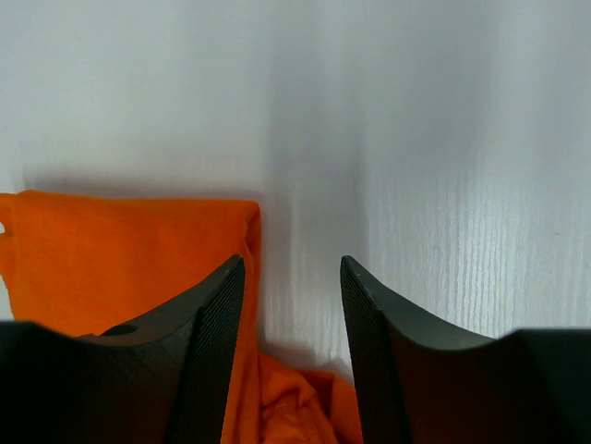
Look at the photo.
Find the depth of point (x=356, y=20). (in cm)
From where the picture was taken, point (x=356, y=20) is about 15.9cm away.
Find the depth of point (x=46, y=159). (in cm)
From where the picture was taken, point (x=46, y=159) is about 20.2cm away.
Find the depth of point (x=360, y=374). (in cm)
From where the picture was taken, point (x=360, y=374) is about 11.1cm away.
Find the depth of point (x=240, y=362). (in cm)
From where the picture was taken, point (x=240, y=362) is about 16.8cm away.
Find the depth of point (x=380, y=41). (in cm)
From where the picture was taken, point (x=380, y=41) is about 15.9cm away.
